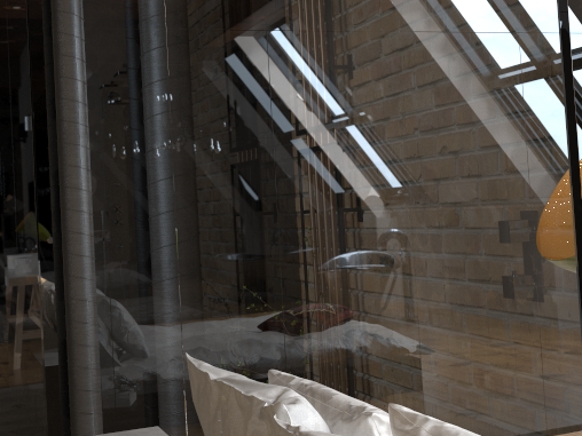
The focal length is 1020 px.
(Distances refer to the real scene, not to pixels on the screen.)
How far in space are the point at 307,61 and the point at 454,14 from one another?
15.8 inches

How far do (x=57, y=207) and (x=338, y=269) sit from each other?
3.21 metres

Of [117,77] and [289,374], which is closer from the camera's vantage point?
[289,374]

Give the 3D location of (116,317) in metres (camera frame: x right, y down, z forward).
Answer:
(-0.48, 0.27, 2.89)

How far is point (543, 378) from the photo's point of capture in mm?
815

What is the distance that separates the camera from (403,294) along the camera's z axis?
106 centimetres

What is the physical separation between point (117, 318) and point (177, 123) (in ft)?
3.23

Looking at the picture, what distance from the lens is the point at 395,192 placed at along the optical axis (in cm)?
106

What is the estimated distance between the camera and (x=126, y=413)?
2.80 meters

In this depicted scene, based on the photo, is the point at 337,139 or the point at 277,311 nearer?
the point at 337,139

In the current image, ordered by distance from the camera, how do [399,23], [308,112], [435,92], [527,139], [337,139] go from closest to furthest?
[527,139] < [435,92] < [399,23] < [337,139] < [308,112]

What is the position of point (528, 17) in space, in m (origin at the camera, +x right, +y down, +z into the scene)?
(0.19, -0.16, 0.80)

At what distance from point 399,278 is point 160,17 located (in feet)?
4.02

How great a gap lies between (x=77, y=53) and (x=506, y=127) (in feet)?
9.00

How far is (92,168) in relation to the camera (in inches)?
126

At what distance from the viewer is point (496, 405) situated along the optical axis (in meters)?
0.89

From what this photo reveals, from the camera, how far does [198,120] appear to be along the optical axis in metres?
1.86

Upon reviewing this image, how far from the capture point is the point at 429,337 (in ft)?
3.31

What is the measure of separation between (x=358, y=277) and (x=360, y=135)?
0.17 meters

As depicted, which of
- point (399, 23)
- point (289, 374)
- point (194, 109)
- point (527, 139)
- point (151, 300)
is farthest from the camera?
point (151, 300)

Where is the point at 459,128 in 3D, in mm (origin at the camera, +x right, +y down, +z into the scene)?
(155, -82, 919)

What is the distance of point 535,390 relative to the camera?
0.83 m

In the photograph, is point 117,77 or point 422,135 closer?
point 422,135
